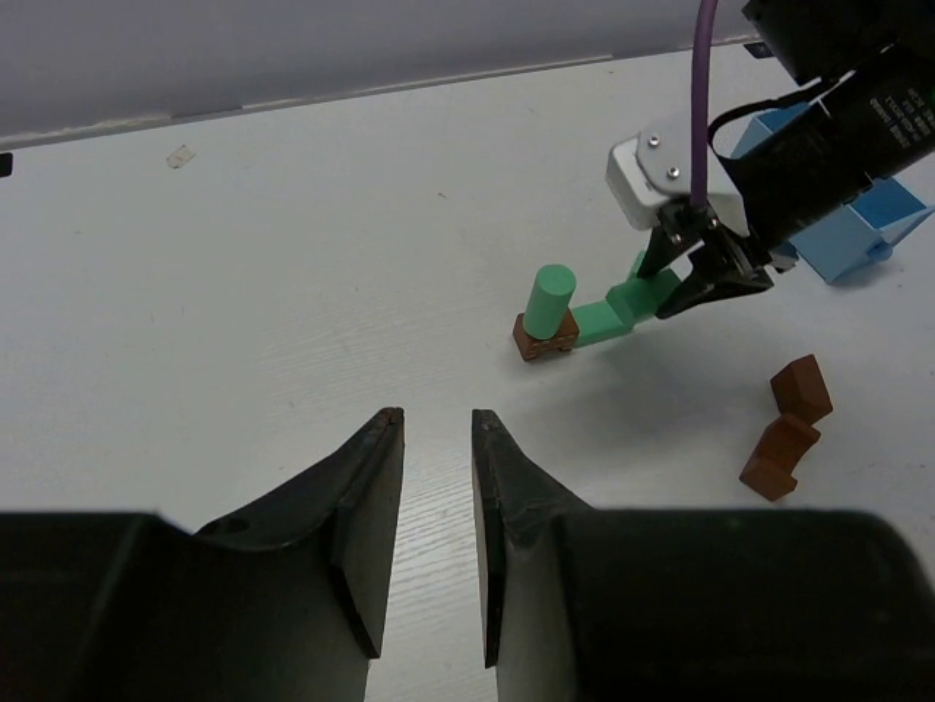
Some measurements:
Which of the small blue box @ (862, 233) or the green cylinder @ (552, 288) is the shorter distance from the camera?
the green cylinder
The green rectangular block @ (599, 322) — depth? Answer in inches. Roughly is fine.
roughly 19 in
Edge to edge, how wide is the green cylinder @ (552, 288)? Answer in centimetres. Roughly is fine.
roughly 3 cm
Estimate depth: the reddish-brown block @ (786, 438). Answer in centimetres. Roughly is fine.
roughly 44 cm
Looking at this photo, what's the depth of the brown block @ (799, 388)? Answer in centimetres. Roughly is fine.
roughly 45 cm
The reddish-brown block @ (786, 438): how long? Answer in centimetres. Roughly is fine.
roughly 6 cm
